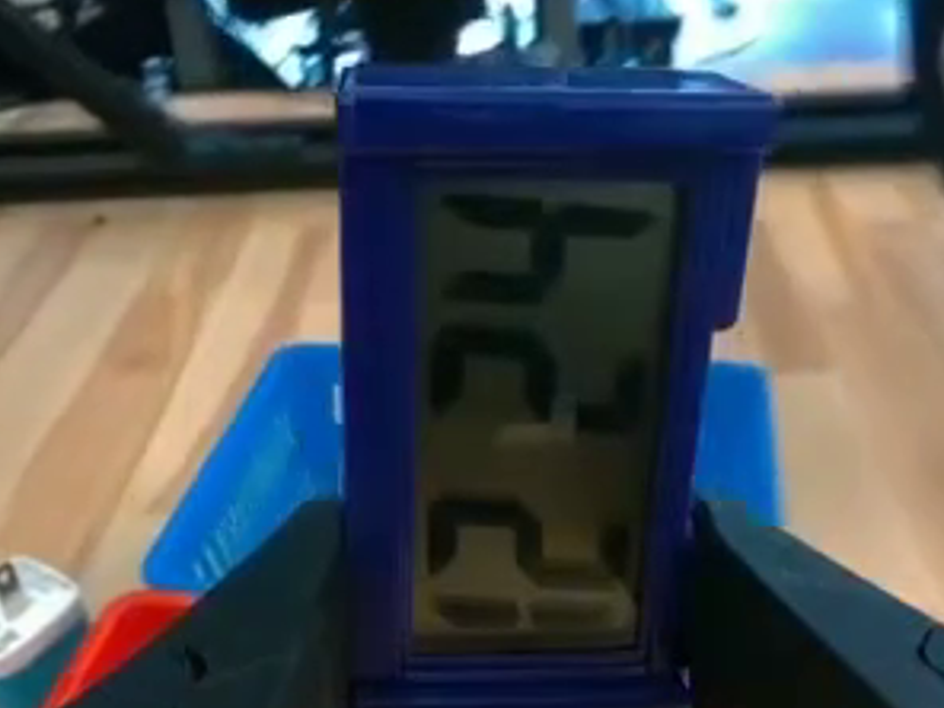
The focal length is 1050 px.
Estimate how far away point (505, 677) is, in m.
0.097
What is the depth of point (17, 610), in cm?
27.2
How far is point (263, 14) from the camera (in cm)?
37.4
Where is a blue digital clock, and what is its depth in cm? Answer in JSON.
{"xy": [550, 189], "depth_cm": 8.3}
